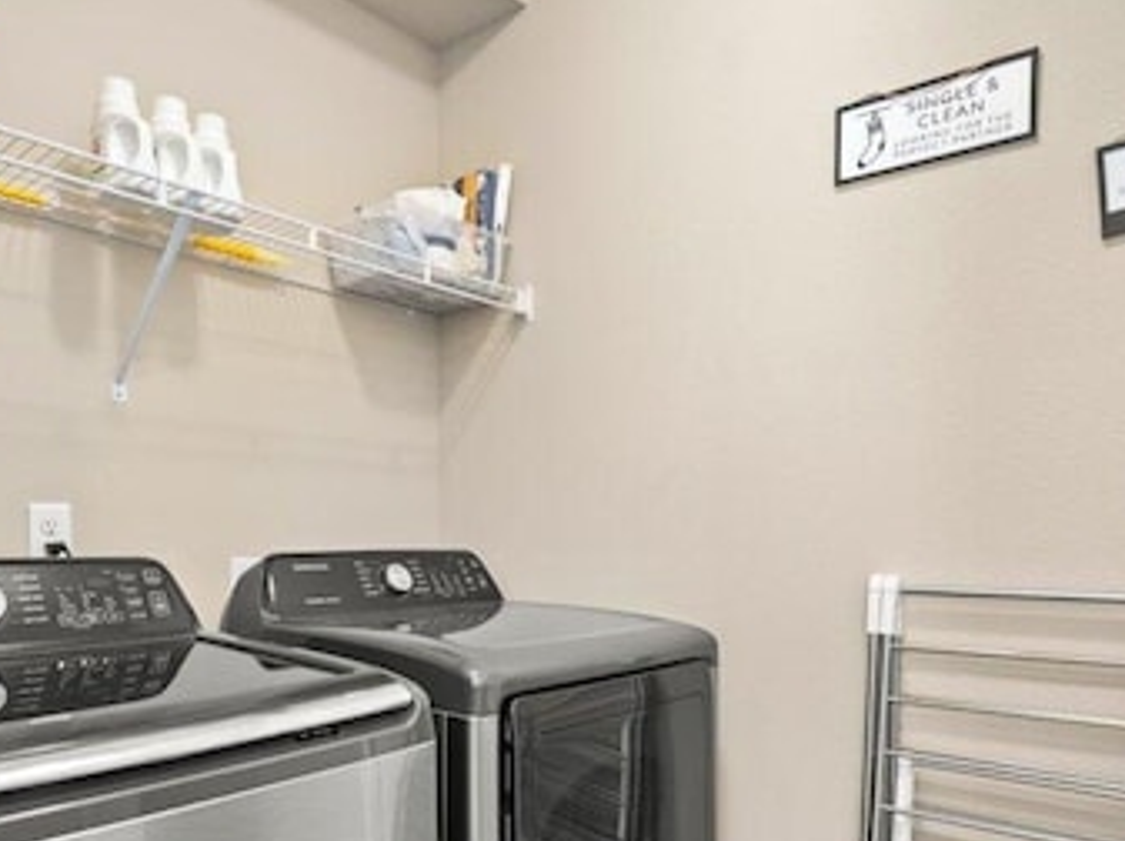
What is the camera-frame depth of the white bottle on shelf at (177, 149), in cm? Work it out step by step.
Edges: (171, 94), (177, 191)
Physical size across the line of sight ≈ 17.0 cm
Apparent size = √((177 - 171)² + (191 - 94)²) = 97 px
Focal length ≈ 920 px
Depth = focal length · physical size / apparent size = 920 · 17.0 / 97 = 161.2 cm
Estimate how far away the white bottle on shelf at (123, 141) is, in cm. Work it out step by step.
Edges: (122, 77), (122, 188)
Physical size across the line of sight ≈ 18.7 cm
Apparent size = 188 - 77 = 111 px
Depth = focal length · physical size / apparent size = 920 · 18.7 / 111 = 155.0 cm
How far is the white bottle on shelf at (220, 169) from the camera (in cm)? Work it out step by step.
Edges: (208, 111), (223, 214)
Physical size across the line of sight ≈ 18.9 cm
Apparent size = √((223 - 208)² + (214 - 111)²) = 104 px
Depth = focal length · physical size / apparent size = 920 · 18.9 / 104 = 167.2 cm
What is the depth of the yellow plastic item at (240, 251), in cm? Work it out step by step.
Edges: (190, 239), (282, 263)
Physical size across the line of sight ≈ 19.0 cm
Apparent size = √((282 - 190)² + (263 - 239)²) = 95 px
Depth = focal length · physical size / apparent size = 920 · 19.0 / 95 = 184.0 cm
